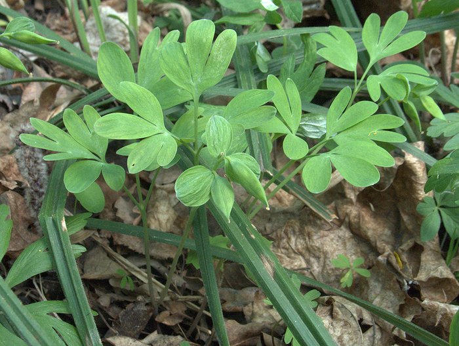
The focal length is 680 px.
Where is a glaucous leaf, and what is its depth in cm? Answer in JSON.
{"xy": [55, 142], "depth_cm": 28.8}
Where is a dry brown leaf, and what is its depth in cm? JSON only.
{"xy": [315, 245], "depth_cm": 37.5}
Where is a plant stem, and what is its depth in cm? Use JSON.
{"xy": [178, 255], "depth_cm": 31.2}
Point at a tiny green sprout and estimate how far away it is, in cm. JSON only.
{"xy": [351, 268], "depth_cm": 35.5}
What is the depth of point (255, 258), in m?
0.284
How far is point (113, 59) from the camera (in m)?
0.286
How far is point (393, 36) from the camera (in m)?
0.324
